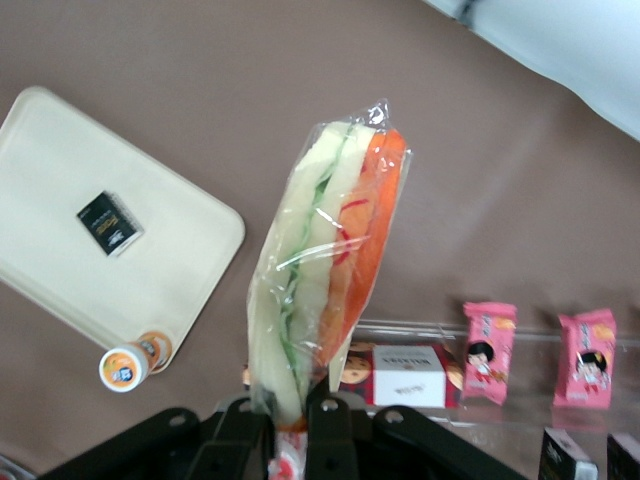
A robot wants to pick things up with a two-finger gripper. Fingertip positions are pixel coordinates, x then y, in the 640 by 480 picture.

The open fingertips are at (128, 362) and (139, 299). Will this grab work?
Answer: No

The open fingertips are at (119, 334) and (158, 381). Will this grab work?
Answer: Yes

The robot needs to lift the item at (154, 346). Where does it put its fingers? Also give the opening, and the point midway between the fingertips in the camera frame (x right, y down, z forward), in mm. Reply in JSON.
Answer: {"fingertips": [[119, 336], [150, 385]], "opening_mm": 75, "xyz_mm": [-247, 157, 498]}

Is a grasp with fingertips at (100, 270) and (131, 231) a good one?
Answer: No

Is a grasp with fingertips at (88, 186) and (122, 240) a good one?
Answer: No

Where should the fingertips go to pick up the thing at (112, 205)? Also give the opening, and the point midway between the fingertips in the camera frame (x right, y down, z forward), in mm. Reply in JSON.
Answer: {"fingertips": [[97, 247], [126, 195]], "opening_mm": 86, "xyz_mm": [-299, -26, 539]}

